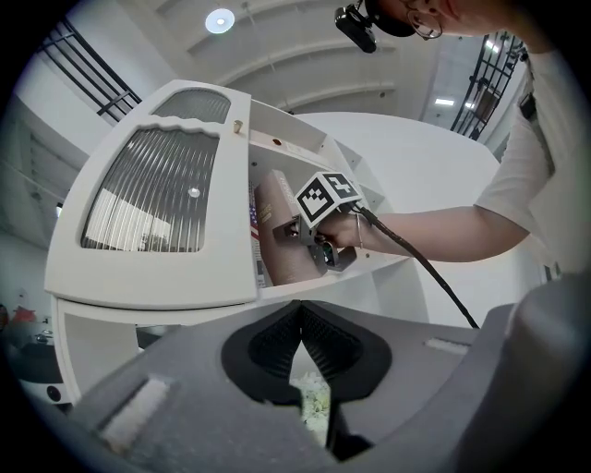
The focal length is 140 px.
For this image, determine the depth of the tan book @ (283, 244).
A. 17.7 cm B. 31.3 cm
B
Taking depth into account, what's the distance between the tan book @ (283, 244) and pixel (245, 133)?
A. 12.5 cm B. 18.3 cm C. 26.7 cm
C
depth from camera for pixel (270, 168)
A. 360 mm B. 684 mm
A
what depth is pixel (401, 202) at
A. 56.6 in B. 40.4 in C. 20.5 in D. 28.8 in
D
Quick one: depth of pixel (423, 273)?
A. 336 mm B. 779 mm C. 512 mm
C
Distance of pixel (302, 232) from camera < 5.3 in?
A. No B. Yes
A
